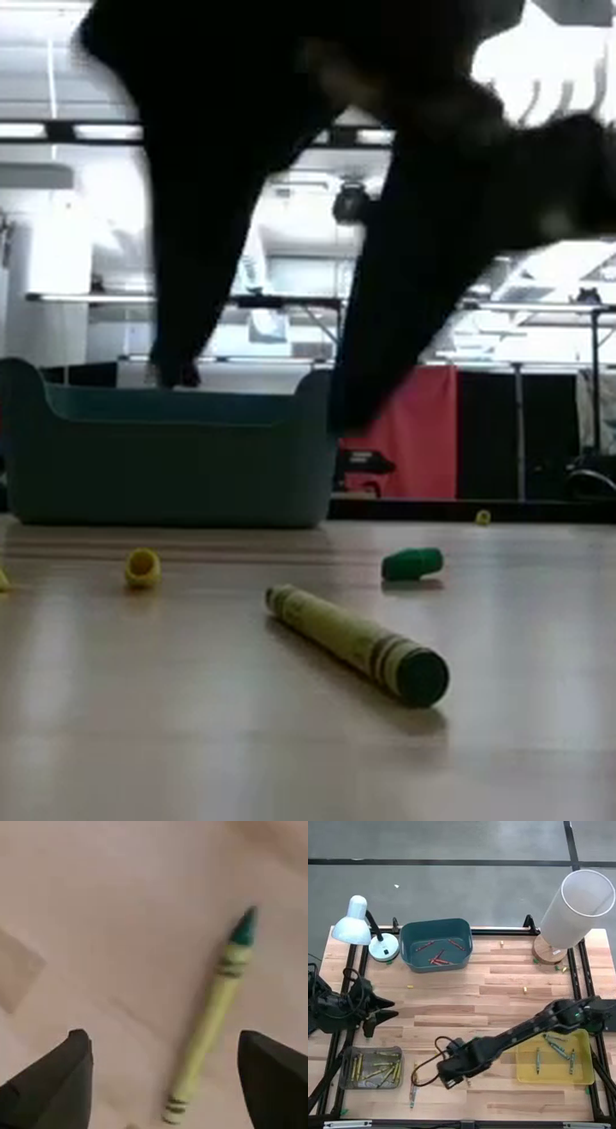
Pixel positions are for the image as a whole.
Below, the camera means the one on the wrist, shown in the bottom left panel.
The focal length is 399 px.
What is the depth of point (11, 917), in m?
0.168
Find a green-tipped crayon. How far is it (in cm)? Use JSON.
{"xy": [209, 1019], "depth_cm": 16.2}
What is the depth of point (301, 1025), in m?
0.156
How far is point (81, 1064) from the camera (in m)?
0.085
